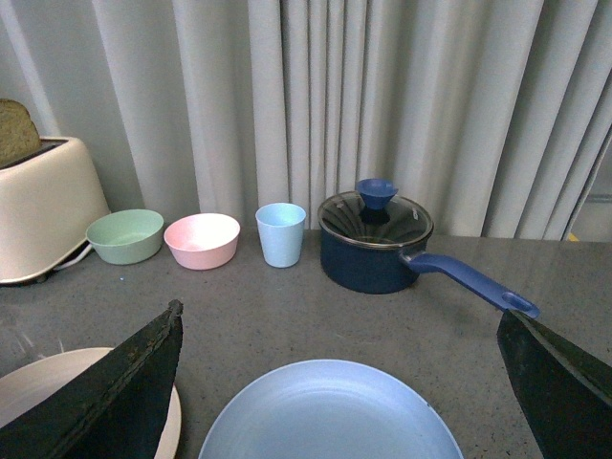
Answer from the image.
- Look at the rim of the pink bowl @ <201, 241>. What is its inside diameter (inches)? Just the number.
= 4.2
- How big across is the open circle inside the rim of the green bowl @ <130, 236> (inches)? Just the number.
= 4.0
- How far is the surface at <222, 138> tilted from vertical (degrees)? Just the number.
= 0
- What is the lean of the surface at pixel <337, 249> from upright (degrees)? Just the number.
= 5
